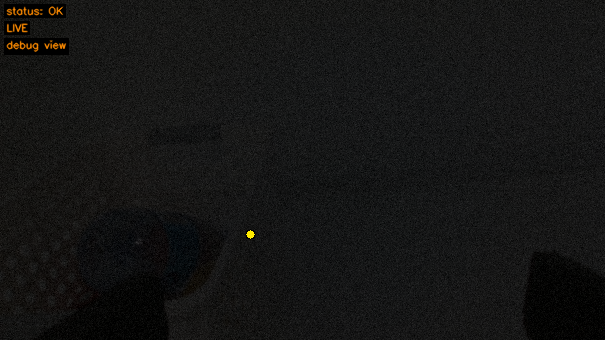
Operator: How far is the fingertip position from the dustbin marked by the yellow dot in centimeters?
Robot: 19.4
